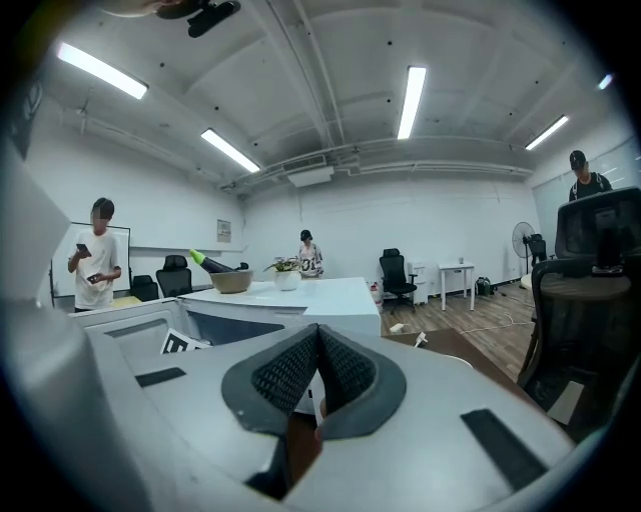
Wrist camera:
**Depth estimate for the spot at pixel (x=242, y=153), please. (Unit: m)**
Approx. 2.14 m

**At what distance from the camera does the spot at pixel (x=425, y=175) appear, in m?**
Approx. 2.97 m

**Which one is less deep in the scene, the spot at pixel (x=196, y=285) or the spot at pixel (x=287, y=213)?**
The spot at pixel (x=196, y=285)

